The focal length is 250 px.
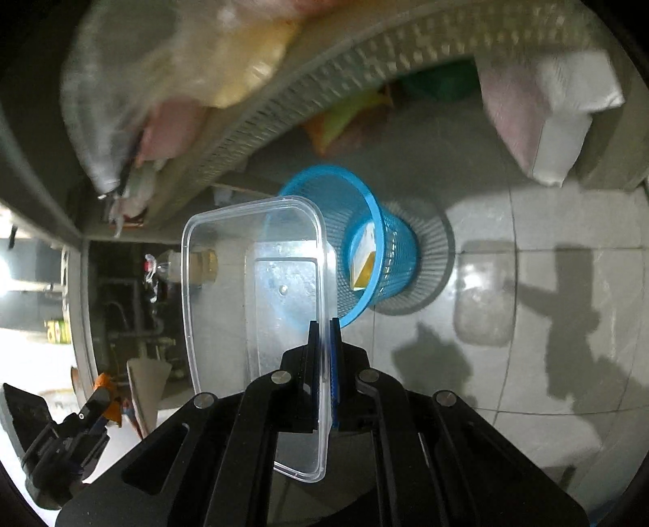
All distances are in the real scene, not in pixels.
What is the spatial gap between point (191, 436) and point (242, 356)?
0.143 metres

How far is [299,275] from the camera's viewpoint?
0.575 feet

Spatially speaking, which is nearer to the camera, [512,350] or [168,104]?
[168,104]

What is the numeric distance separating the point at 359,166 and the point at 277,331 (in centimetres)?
49.9

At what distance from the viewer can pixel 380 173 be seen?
1.717ft

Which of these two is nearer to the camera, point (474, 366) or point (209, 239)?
point (209, 239)

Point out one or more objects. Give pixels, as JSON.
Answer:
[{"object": "clear rectangular plastic food container", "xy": [252, 292]}]

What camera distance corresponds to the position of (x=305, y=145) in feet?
2.275

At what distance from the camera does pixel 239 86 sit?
210 mm

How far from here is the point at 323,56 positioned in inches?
5.77

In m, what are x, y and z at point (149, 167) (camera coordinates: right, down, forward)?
(-0.514, -0.300, 0.570)

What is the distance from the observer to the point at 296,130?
2.352ft

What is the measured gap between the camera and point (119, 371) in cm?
117.6

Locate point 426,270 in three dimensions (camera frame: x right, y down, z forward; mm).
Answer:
(200, 4, 452)

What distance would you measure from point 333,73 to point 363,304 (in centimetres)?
25.6

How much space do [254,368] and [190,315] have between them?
70mm

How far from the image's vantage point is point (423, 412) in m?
0.068

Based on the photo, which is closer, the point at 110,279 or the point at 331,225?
the point at 331,225
